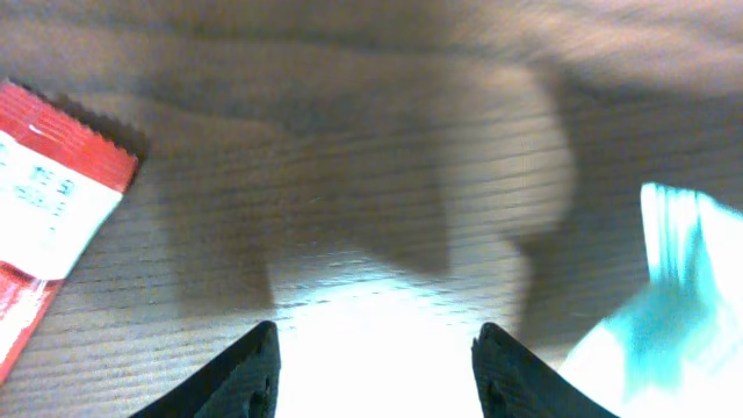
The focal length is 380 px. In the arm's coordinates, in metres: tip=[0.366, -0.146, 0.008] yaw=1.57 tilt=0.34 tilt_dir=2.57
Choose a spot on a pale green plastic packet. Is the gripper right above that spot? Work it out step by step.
Pale green plastic packet: pixel (654, 364)
Spot straight below the gripper: (360, 313)
Gap right in the image ≈ 0.101 m
Gap up in the image ≈ -0.024 m
Image right, in the arm's axes = (cos(yaw), sin(yaw)) = (cos(1.57), sin(1.57)) = (0.001, 1.000)
Image up, in the arm's axes = (-sin(yaw), cos(yaw)) = (-1.000, 0.001)
Move = gap right · image right + gap up · image up = 0.101 · (0.001, 1.000) + (-0.024) · (-1.000, 0.001) = (0.024, 0.101) m
Goal = tip + move = (0.366, -0.146) + (0.024, 0.101) = (0.390, -0.045) m
Distance to move = √(0.024² + 0.101²) = 0.104 m
Lined up (within 0.02 m)? 0.104 ≥ 0.02, so no
